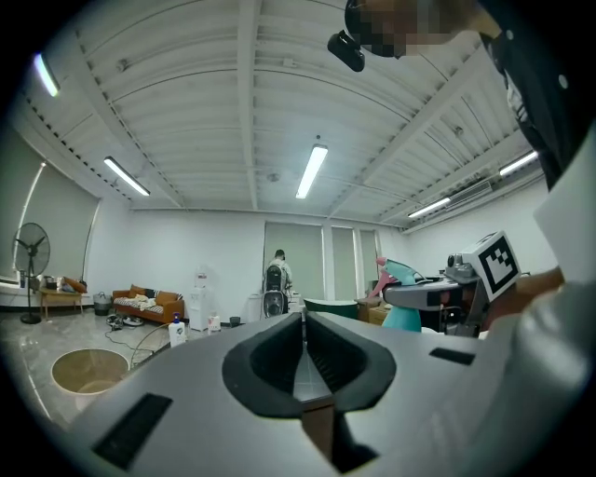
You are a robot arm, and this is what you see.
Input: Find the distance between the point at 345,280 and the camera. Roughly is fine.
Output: 351 centimeters
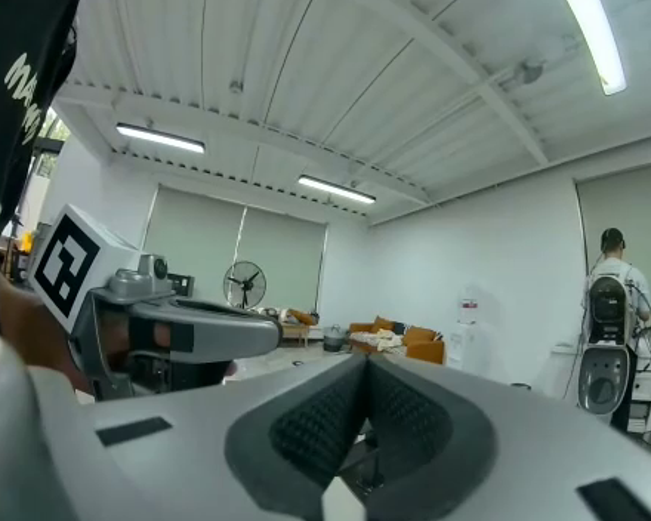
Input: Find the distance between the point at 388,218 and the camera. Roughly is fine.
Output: 426 centimeters
